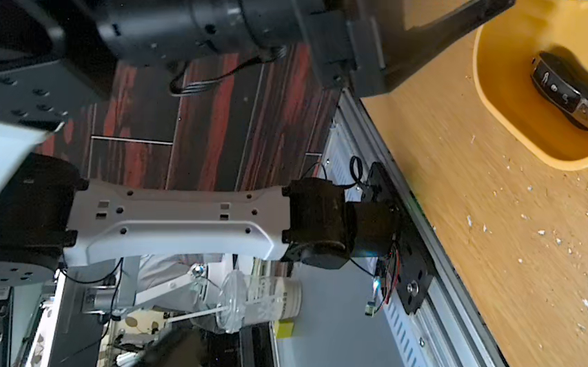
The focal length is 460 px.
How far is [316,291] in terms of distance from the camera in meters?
0.88

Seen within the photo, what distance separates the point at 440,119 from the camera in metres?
0.51

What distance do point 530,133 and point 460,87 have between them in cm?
19.2

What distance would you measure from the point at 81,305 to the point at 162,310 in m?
0.14

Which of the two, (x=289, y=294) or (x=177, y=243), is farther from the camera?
(x=289, y=294)

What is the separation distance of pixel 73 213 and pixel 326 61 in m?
0.33

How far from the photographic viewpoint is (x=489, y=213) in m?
0.42

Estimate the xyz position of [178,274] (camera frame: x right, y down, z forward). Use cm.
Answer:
(-20.3, 14.8, 100.9)

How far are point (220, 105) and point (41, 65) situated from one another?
563 mm

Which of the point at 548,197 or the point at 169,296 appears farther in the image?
the point at 169,296

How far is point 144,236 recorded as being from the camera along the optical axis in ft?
1.61

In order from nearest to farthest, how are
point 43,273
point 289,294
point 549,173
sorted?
point 549,173, point 43,273, point 289,294

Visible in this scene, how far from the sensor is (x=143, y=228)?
19.24 inches

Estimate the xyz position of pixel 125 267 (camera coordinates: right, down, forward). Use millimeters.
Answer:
(-301, 133, 1028)

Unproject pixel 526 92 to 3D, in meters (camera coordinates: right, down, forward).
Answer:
(0.189, -0.067, 0.343)

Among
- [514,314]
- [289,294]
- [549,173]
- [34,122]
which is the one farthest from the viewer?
[289,294]

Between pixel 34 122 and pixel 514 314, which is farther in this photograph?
pixel 514 314

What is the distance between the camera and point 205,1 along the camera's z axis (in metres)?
0.23

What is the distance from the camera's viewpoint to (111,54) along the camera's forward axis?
0.882 ft

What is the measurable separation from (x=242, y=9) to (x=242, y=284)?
754mm

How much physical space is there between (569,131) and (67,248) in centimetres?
42.0

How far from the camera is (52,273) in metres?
0.46

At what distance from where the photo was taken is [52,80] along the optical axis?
0.881 ft
